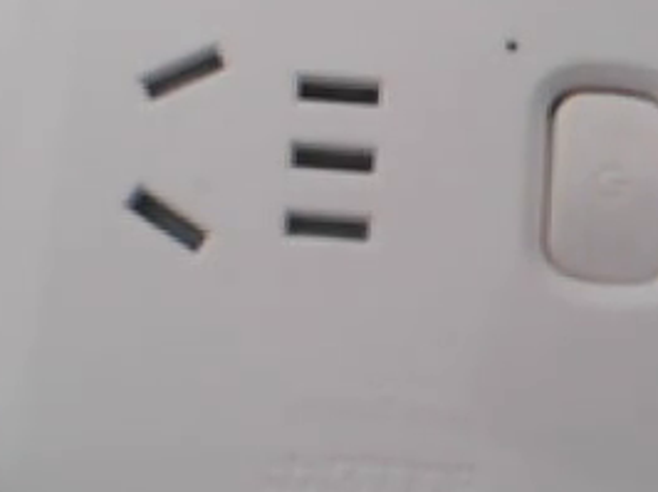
<question>What distance separates the strip located at [384, 399] from the spot at [446, 147]? No need to be exact.</question>
<answer>2 cm</answer>
<question>For this image, determine the depth of the spot at [609, 164]. No need to be exact.</question>
<answer>11 cm</answer>
<question>Please estimate how far the spot at [404, 488] lies from the spot at [273, 137]. No need to be exact.</question>
<answer>3 cm</answer>
